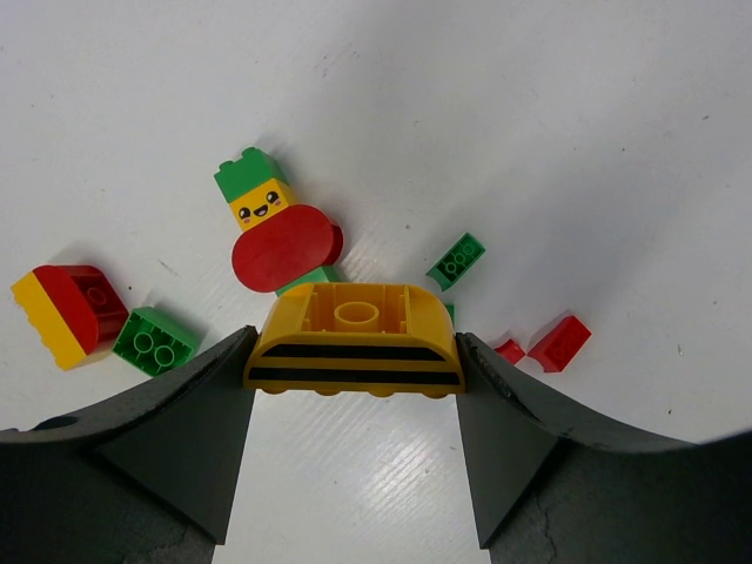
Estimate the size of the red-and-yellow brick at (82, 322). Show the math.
Real span ≈ 6.5 cm
Edges: (46, 265), (103, 354)
Span in the image = √((103 - 46)² + (354 - 265)²) = 106 px
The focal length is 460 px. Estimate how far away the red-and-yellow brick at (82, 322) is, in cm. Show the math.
Distance from the camera = focal length × real span / span in the image = 460 × 6.5 / 106 = 28.2 cm
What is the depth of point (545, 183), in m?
0.276
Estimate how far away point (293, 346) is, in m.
0.124
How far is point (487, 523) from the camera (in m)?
0.104
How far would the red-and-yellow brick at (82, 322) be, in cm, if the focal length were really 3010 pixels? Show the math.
Distance from the camera = focal length × real span / span in the image = 3010 × 6.5 / 106 = 184.6 cm
